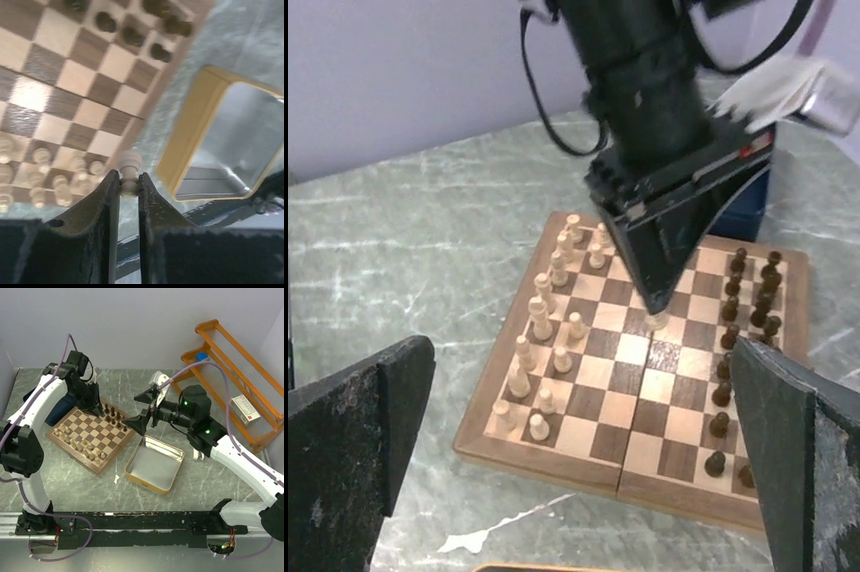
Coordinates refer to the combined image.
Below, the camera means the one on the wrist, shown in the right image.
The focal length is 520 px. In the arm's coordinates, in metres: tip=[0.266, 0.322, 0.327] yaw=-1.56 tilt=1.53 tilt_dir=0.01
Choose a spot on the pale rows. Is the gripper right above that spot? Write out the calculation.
Pale rows: at (546, 322)
Where the gripper would land: (596, 559)
Error right in the picture: about -0.048 m
Error up in the picture: about 0.192 m
Picture right, in the arm's axes = (cos(yaw), sin(yaw)) = (cos(-1.56), sin(-1.56)) = (0.011, -1.000)
Picture up, in the arm's axes = (-sin(yaw), cos(yaw)) = (1.000, 0.011)
Move = error right * picture right + error up * picture up = -0.048 * (0.011, -1.000) + 0.192 * (1.000, 0.011) = (0.191, 0.050) m
New position = tip + move = (0.266, 0.322) + (0.191, 0.050) = (0.457, 0.372) m
Length of the move = sqrt(0.191^2 + 0.050^2) = 0.197 m
Lined up (within 0.02 m)? 0.197 >= 0.02, so no
